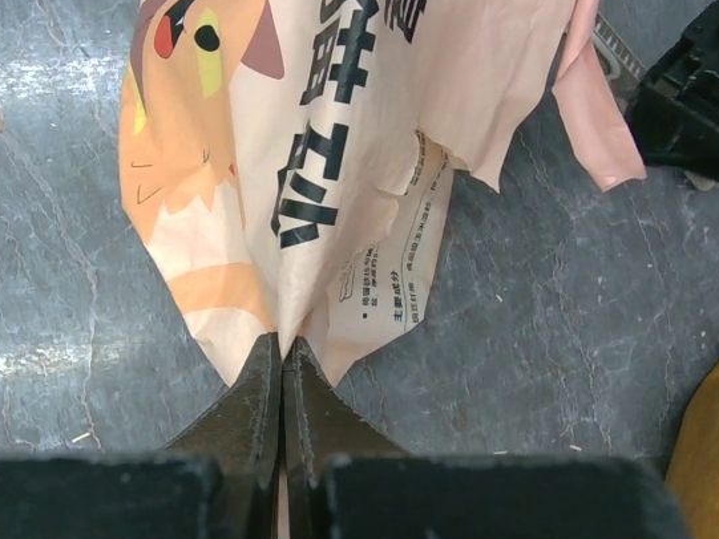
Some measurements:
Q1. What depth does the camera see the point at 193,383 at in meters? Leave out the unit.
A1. 0.268

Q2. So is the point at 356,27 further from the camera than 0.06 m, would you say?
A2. Yes

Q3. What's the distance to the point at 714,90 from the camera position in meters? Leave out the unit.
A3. 0.234

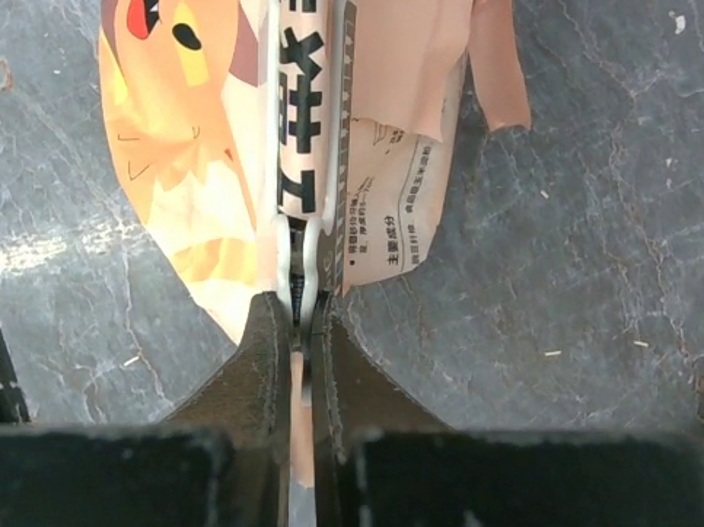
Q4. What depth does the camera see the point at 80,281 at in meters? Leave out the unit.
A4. 0.303

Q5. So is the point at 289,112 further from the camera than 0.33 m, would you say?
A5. No

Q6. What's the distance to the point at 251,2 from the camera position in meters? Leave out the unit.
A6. 0.164

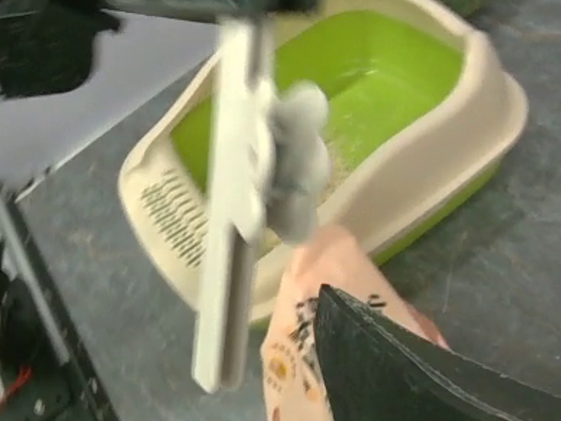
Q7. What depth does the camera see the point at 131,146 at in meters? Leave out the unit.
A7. 0.814

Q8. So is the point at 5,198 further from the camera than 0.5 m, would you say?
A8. Yes

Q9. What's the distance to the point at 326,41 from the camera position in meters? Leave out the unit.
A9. 0.716

